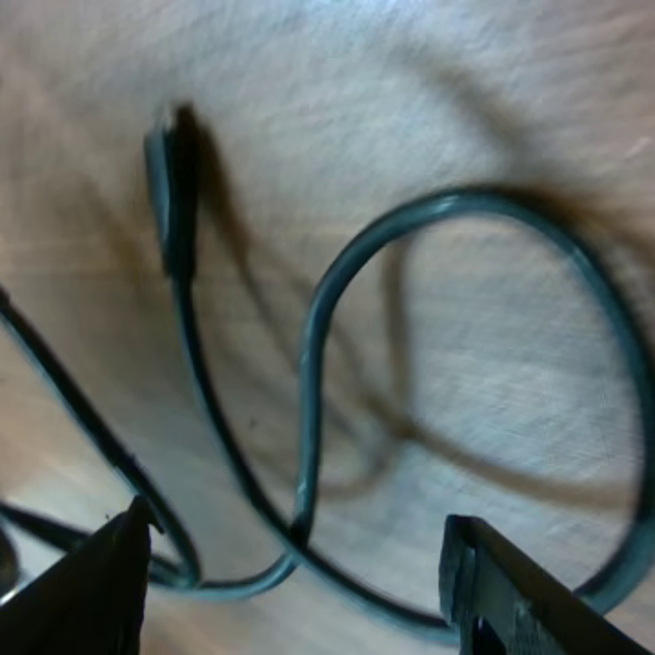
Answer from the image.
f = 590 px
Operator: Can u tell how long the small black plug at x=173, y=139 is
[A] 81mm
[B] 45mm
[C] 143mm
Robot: B
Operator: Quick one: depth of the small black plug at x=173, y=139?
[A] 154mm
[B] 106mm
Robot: A
